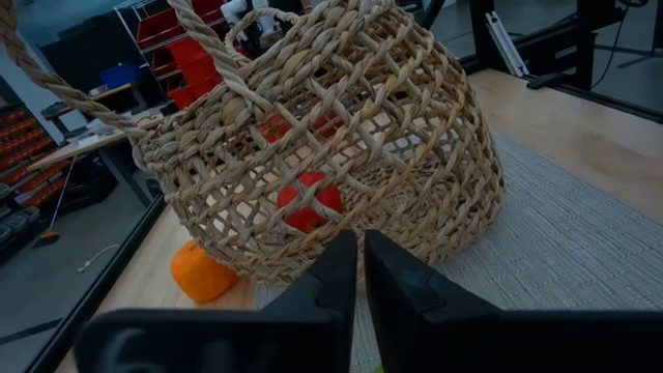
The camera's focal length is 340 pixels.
Which is at a greater distance from the camera, the spot at pixel (637, 117) or the spot at pixel (88, 61)?

The spot at pixel (88, 61).

I need to know: is the orange at (202, 271) over 81cm from the camera? Yes or no?

No.

What's the z-distance of the spot at pixel (51, 353) from the camera?

About 39.3cm.

Looking at this photo, is the spot at pixel (583, 220) or the spot at pixel (512, 94) farther from where the picture was taken?

The spot at pixel (512, 94).

Range to the spot at pixel (485, 21)?

About 65.7cm.

the depth at the spot at pixel (509, 57)?

About 64.1cm.

